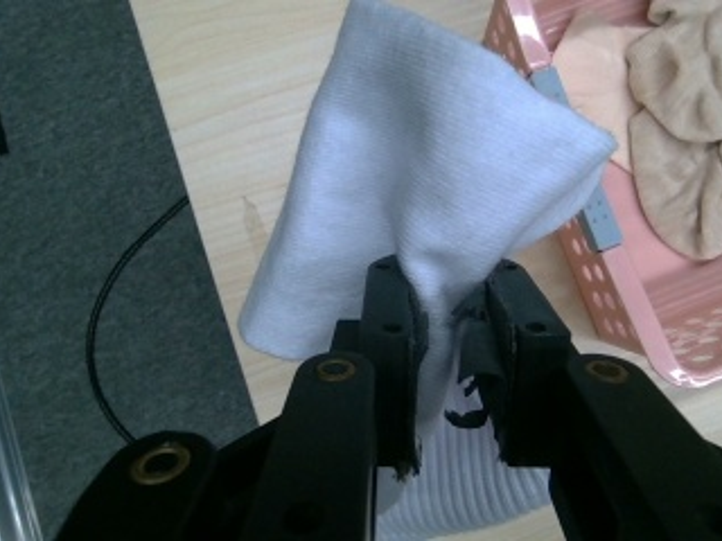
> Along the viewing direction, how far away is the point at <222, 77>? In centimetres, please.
28.9 cm
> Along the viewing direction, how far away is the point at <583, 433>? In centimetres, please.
6.4 cm
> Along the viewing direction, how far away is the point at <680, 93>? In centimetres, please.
25.0 cm
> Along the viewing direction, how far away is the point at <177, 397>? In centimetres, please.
92.6 cm
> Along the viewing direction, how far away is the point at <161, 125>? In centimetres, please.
94.8 cm
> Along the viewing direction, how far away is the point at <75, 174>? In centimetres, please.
95.3 cm
